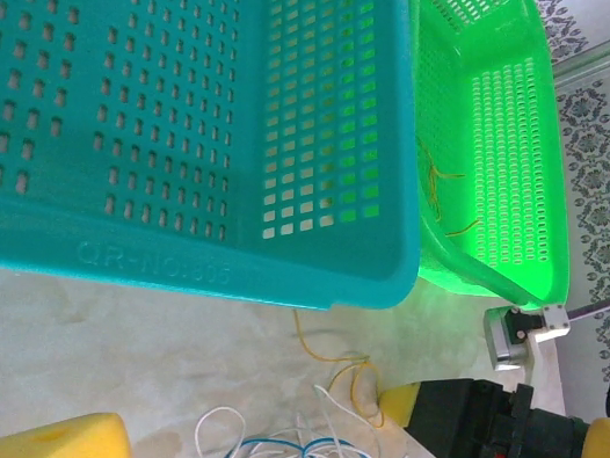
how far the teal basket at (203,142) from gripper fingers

Around 22.1 centimeters to the teal basket at (203,142).

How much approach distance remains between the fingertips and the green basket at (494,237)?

About 37.0 centimeters along the axis.

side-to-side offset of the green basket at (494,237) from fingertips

Best guess: 14.3 centimeters right.

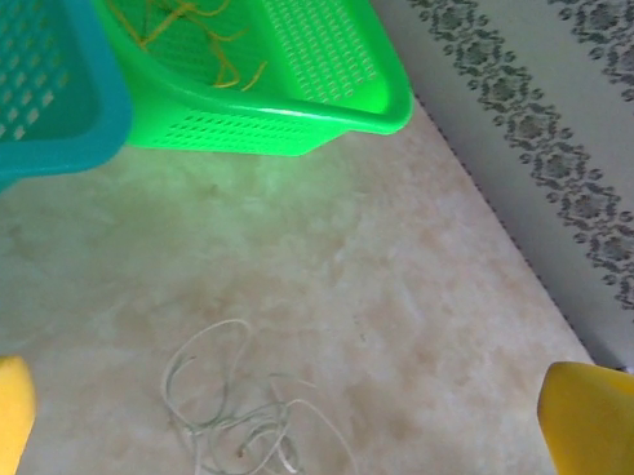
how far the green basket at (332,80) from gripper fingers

Around 37.7 centimeters to the green basket at (332,80).

